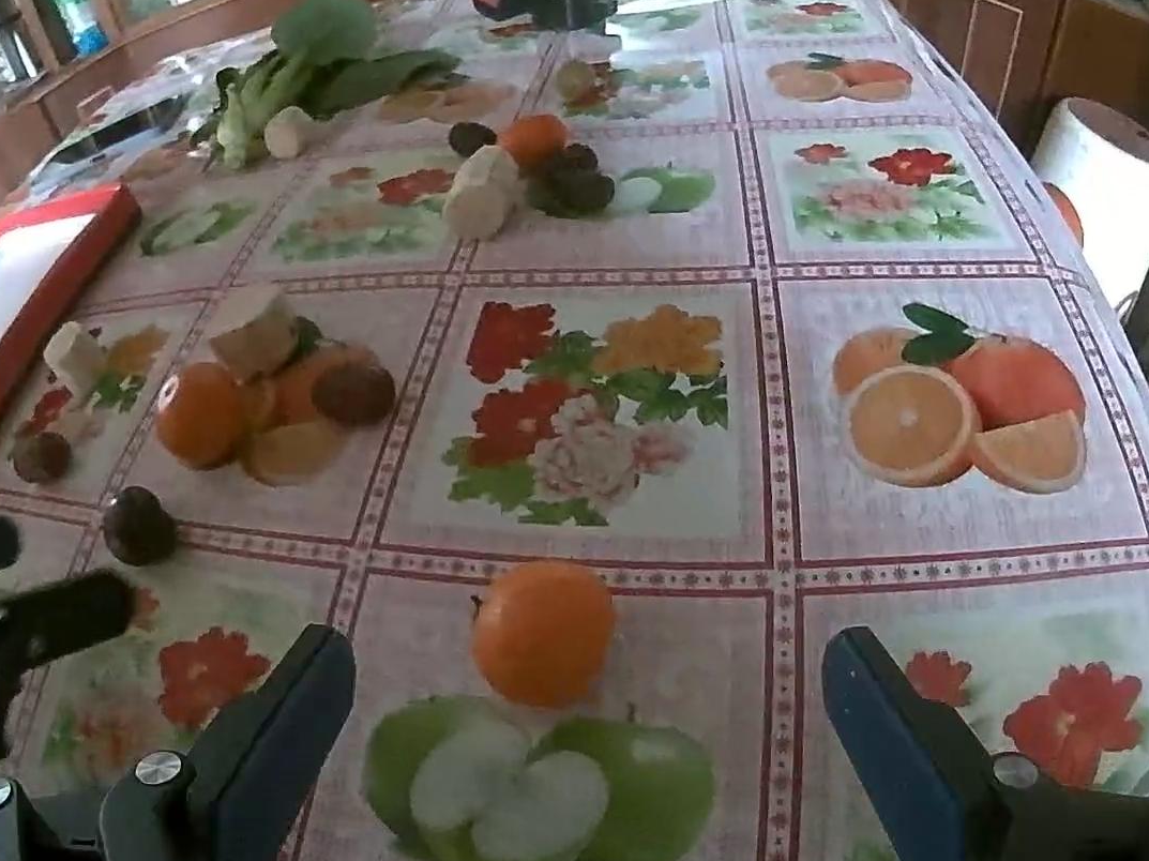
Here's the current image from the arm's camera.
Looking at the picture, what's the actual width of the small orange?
3.0 centimeters

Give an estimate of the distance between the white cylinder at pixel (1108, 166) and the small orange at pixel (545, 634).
111.4 centimeters

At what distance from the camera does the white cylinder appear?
70.6 centimeters

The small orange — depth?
13.6 centimeters

